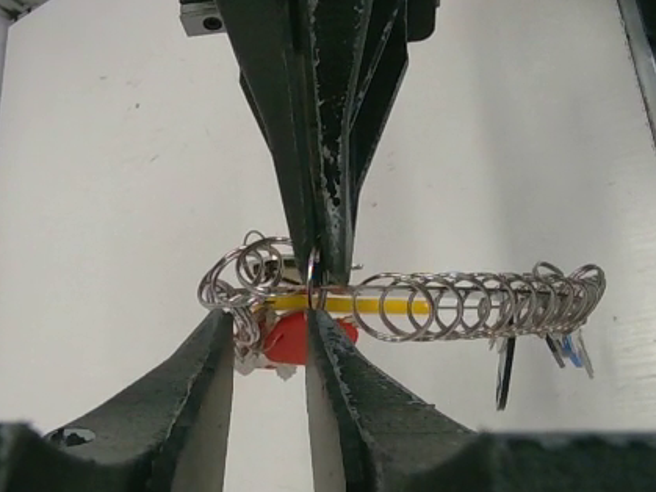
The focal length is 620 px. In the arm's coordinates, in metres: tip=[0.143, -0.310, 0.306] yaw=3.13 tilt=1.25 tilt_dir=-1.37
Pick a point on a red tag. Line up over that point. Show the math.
Red tag: pixel (287, 339)
Spot straight below the gripper: (532, 397)
Offset right in the image ~ -0.013 m
Offset up in the image ~ 0.001 m
Image right, in the arm's axes = (cos(yaw), sin(yaw)) = (cos(3.13), sin(3.13)) = (-1.000, 0.012)
Image up, in the arm's axes = (-sin(yaw), cos(yaw)) = (-0.012, -1.000)
Move = offset right * image right + offset up * image up = -0.013 * (-1.000, 0.012) + 0.001 * (-0.012, -1.000) = (0.013, -0.001) m
Target = tip + move = (0.143, -0.310) + (0.013, -0.001) = (0.156, -0.311) m
Length of the move = sqrt(0.013**2 + (-0.001)**2) = 0.013 m
Lined up before the move (within 0.02 m)? 0.013 < 0.02, so yes
